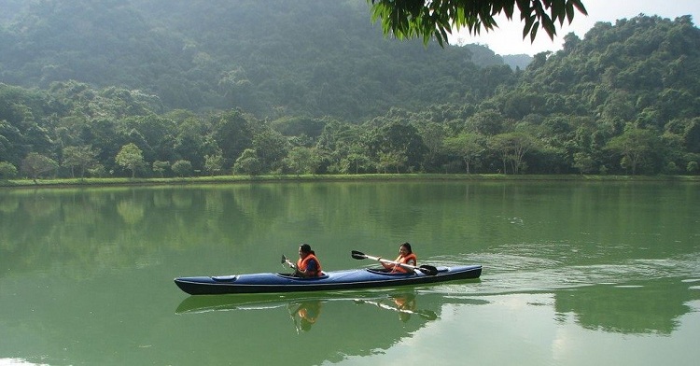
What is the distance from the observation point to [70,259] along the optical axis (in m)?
12.5

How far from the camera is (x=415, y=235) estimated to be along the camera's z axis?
15.3 metres

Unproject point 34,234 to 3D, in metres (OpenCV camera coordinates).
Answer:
(-8.96, 1.47, 16.09)

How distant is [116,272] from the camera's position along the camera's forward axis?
36.1 feet

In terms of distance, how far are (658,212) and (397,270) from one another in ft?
50.9

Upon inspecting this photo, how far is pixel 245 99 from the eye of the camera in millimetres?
77625

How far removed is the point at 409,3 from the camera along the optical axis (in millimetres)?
2939

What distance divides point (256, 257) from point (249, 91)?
6834 cm

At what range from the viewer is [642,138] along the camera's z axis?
43.5 meters

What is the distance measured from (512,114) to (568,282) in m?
52.7

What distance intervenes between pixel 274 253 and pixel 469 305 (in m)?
5.55

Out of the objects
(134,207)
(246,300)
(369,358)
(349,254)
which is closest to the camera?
(369,358)

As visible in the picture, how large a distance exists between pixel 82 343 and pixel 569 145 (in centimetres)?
4319

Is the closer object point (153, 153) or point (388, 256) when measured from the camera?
point (388, 256)

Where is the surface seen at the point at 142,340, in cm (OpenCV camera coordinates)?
(-259, 196, 708)

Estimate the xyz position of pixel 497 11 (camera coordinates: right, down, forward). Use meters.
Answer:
(0.72, -0.83, 2.75)

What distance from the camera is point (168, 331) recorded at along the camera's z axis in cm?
740

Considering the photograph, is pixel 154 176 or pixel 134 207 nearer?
pixel 134 207

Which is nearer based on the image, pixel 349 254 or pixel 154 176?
pixel 349 254

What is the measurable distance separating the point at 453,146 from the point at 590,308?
37915 millimetres

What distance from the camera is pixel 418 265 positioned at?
9.73 meters

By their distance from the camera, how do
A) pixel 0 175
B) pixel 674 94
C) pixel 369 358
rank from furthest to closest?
pixel 674 94, pixel 0 175, pixel 369 358

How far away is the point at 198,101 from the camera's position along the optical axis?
77250 mm
